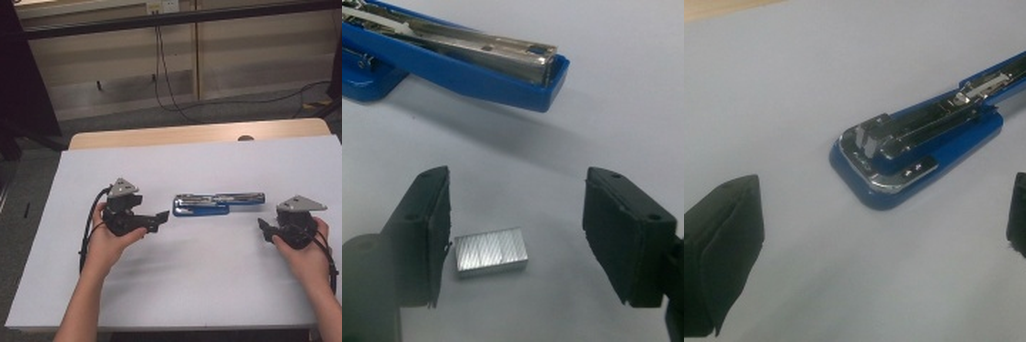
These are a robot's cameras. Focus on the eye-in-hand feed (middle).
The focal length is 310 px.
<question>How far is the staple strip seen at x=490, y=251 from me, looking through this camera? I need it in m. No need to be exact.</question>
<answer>I'd say 0.11 m.</answer>
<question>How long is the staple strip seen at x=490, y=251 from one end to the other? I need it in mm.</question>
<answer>close to 25 mm</answer>
